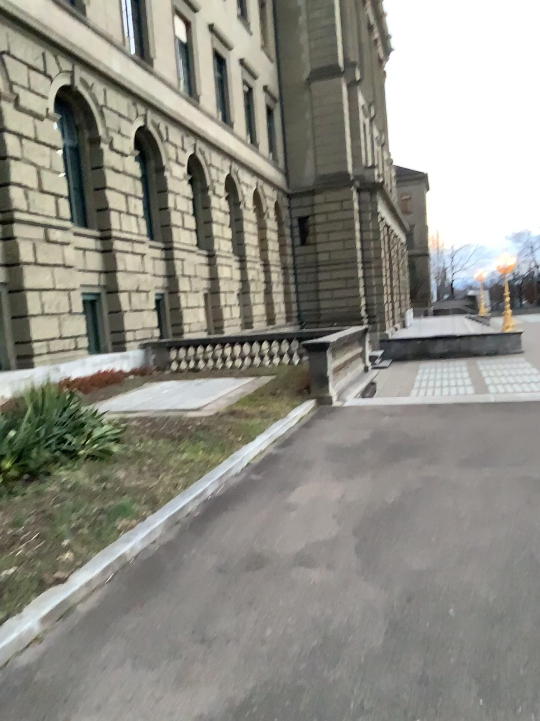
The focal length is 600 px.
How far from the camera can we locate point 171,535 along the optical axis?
4.37 meters

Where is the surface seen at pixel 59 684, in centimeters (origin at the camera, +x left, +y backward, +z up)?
(91, -259, -144)

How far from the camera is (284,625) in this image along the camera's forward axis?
116 inches

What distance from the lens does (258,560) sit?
3783mm

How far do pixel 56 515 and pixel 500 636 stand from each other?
10.3 feet

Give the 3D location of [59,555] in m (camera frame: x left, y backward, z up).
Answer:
(1.35, -3.83, -1.30)

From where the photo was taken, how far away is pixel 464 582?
3.29 meters

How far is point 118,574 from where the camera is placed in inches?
146

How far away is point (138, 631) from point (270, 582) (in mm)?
799

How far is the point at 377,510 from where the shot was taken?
15.2 ft

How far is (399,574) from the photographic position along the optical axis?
3.44 meters

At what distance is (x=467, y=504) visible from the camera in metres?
4.58

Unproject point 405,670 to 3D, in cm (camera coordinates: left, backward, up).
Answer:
(-58, -255, -135)

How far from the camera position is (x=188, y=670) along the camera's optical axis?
264 cm
